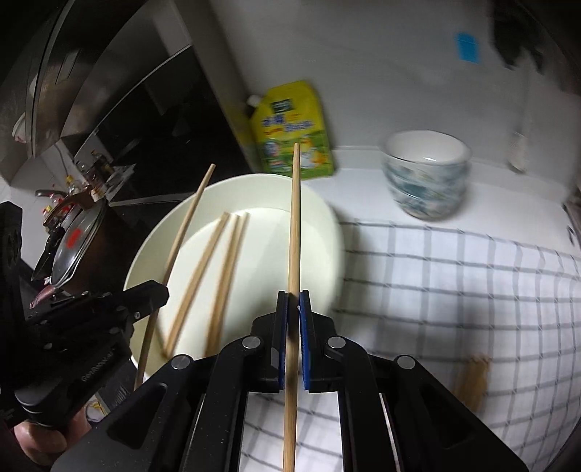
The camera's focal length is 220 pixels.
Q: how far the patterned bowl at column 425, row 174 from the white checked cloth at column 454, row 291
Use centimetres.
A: 13.8 cm
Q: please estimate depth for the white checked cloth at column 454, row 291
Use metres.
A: 0.206 m
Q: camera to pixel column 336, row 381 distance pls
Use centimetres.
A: 6.7 cm
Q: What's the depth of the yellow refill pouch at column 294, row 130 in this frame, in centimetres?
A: 34.2 cm
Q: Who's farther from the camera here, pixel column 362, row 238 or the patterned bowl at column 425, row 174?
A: pixel column 362, row 238
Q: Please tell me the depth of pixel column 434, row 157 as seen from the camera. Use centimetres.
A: 24.6 cm
